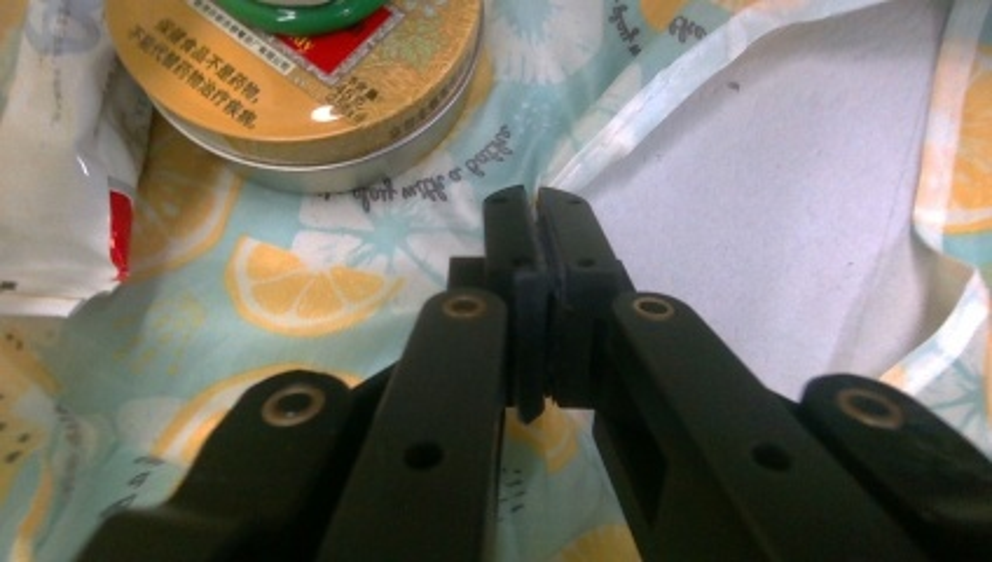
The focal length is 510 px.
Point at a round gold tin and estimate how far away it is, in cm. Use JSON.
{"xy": [321, 111], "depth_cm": 9.1}
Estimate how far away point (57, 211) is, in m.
0.091
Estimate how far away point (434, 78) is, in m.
0.094
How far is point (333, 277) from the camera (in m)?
0.107
